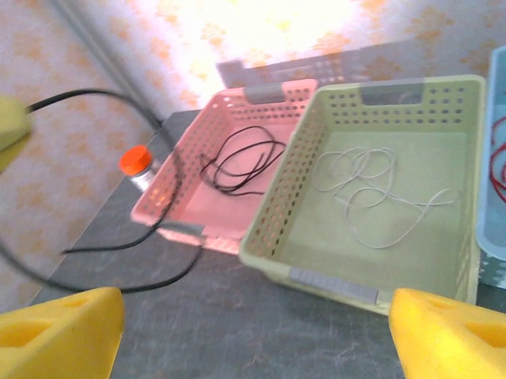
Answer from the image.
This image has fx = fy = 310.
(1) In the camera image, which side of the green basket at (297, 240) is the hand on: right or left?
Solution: left
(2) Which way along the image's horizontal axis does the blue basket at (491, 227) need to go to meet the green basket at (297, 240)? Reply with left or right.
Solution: left
